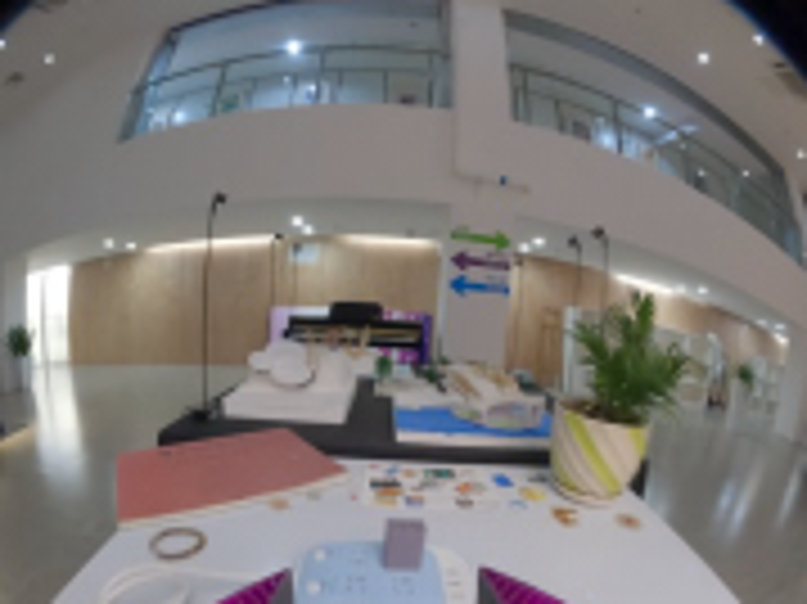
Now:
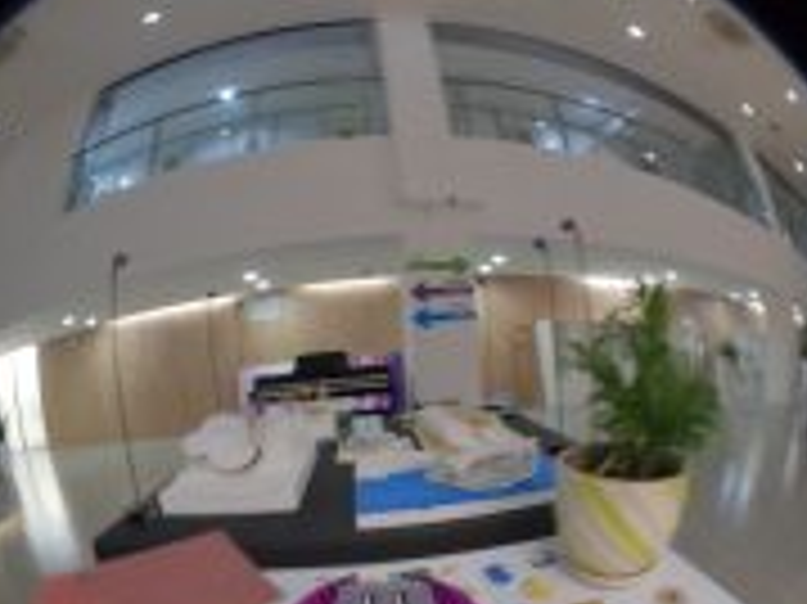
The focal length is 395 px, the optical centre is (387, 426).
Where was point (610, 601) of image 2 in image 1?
[583, 512]
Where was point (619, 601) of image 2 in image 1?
[590, 514]
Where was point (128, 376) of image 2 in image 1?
[161, 302]
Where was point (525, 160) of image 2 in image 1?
[578, 154]
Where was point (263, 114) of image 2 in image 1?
[327, 70]
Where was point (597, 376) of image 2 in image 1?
[588, 346]
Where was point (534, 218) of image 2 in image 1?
[579, 210]
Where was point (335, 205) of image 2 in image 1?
[391, 166]
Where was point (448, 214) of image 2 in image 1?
[497, 192]
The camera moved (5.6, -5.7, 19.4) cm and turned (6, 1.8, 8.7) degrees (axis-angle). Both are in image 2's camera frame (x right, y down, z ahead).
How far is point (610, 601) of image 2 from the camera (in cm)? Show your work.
In image 1: (583, 512)
Lens distortion: too large to triangulate
Estimated depth ~ 37.8 cm
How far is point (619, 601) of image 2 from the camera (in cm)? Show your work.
In image 1: (590, 514)
Lens distortion: too large to triangulate
Estimated depth ~ 37.2 cm
